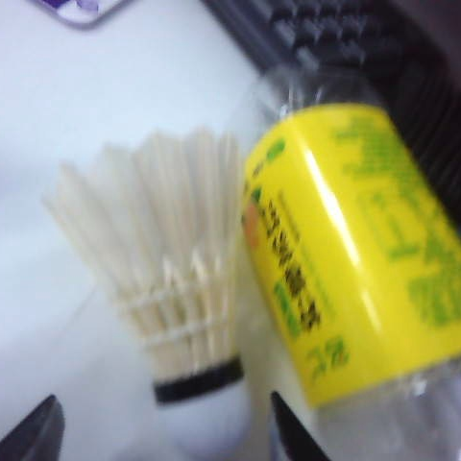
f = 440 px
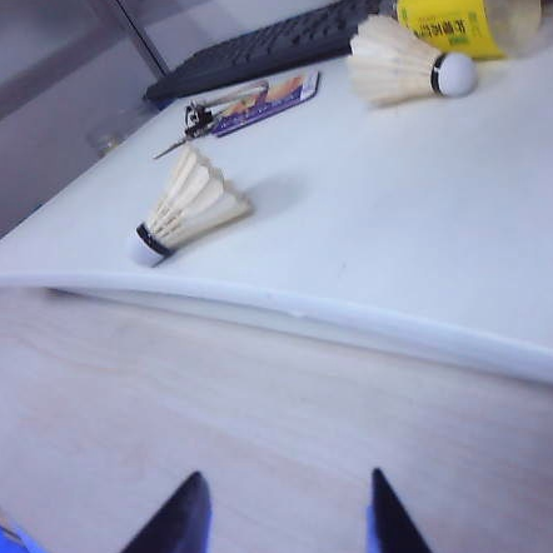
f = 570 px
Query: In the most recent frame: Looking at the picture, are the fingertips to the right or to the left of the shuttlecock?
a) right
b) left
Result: b
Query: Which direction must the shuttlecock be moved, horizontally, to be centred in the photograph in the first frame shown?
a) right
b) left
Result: a
